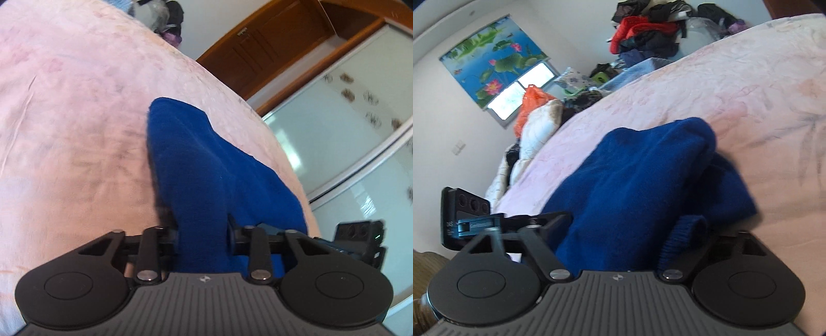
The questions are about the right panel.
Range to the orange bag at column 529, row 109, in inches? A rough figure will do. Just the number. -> 44
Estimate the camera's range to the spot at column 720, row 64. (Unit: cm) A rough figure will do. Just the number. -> 28
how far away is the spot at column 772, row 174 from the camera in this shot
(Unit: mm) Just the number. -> 107
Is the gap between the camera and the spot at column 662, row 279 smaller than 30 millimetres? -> no
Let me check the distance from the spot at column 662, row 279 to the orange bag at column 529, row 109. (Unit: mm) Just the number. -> 1300
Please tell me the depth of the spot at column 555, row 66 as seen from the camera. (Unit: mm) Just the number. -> 2428
